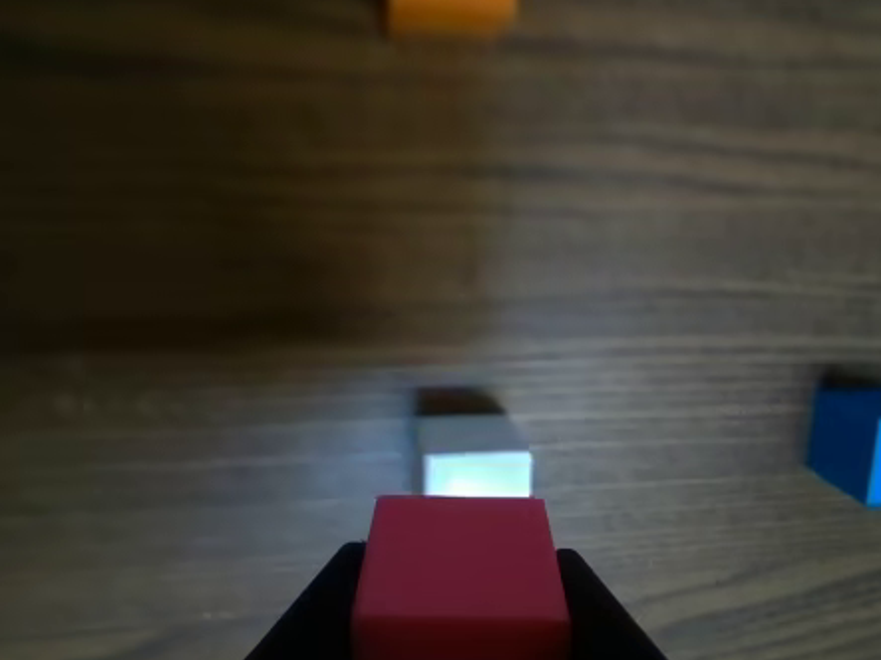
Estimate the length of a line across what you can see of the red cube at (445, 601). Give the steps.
Physical size ≈ 2.4 cm
Opposite edges: (356, 601), (563, 601)
Size in pixels = 563 - 356 = 207 px
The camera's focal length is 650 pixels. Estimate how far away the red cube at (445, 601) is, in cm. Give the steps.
Distance from the camera = focal length × physical size / size in pixels = 650 × 2.4 / 207 = 7.5 cm
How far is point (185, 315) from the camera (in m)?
0.163
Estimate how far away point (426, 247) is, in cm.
16.7
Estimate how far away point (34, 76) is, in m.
0.146
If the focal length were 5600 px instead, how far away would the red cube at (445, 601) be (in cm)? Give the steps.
Distance from the camera = focal length × physical size / size in pixels = 5600 × 2.4 / 207 = 64.9 cm
